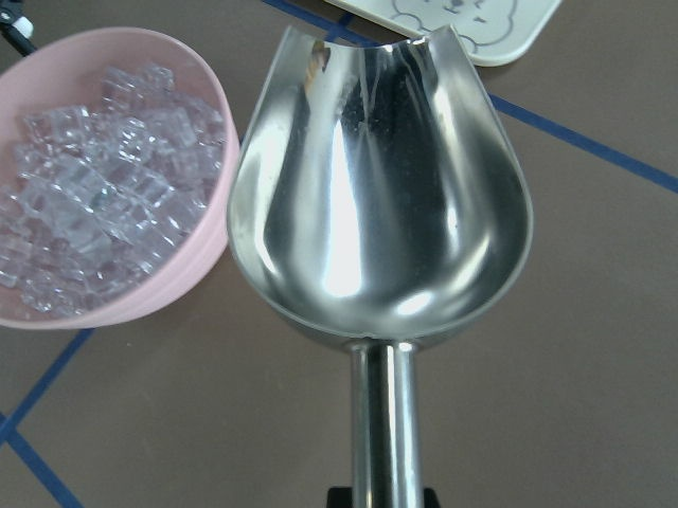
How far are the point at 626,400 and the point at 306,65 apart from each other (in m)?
0.256

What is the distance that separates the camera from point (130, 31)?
0.325m

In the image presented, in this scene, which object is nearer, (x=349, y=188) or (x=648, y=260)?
(x=349, y=188)

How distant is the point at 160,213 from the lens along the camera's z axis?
314 mm

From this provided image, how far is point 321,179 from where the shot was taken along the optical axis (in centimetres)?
20.0

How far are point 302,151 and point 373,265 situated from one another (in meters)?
0.056

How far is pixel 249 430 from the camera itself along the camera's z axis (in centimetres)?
31.5

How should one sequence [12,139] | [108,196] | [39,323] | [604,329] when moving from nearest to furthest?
[39,323] → [604,329] → [108,196] → [12,139]

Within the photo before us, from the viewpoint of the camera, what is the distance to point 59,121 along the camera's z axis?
1.129 feet

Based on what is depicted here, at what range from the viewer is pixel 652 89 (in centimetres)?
34.4

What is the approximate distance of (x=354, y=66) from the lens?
204mm

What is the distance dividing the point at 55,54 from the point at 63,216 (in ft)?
0.374

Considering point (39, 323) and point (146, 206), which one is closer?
point (39, 323)

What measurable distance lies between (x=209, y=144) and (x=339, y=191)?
157mm

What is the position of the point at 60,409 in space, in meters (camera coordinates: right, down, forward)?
(-0.196, 0.110, 0.343)

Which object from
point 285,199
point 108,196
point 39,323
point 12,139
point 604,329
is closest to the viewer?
point 285,199

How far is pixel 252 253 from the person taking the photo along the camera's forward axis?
0.627 feet

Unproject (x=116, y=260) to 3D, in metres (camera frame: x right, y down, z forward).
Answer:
(-0.142, 0.005, 0.309)

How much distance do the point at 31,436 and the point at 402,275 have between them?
0.307 meters

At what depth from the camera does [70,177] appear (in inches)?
13.04

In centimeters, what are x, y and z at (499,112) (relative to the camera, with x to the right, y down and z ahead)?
(11.7, -10.3, 35.9)

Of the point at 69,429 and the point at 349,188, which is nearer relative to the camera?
the point at 349,188

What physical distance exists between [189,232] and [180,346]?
8.8cm
